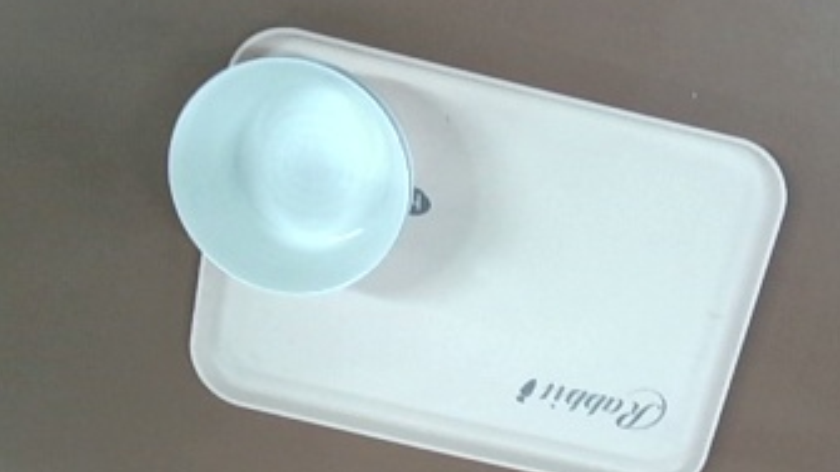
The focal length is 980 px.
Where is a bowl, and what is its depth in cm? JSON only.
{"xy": [284, 174], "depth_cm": 51.7}
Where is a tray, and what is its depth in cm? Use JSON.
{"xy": [585, 274], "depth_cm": 55.3}
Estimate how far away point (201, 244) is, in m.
0.491
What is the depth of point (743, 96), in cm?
52.4
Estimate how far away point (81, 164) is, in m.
0.541
